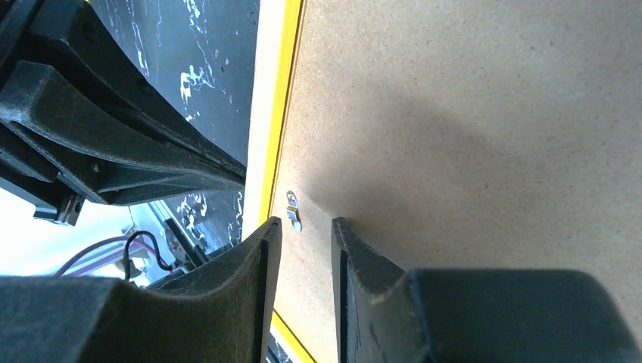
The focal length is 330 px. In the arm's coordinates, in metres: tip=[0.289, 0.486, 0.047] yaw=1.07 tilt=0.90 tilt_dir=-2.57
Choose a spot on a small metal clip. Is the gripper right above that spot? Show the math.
Small metal clip: pixel (293, 204)
Spot straight below the gripper: (326, 212)
Gap right in the image ≈ -0.025 m
Gap up in the image ≈ -0.006 m, ignoring height (the point only appears above the landing spot because of the viewpoint)
Image right, in the arm's axes = (cos(yaw), sin(yaw)) = (cos(1.07), sin(1.07)) = (0.480, 0.877)
Image up, in the arm's axes = (-sin(yaw), cos(yaw)) = (-0.877, 0.480)
Move = gap right × image right + gap up × image up = -0.025 × (0.480, 0.877) + (-0.006) × (-0.877, 0.480) = (-0.007, -0.025) m
New position = tip + move = (0.289, 0.486) + (-0.007, -0.025) = (0.282, 0.461) m
Length of the move = √((-0.007)² + (-0.025)²) = 0.026 m
Lined up (within 0.02 m)? 0.026 ≥ 0.02, so no
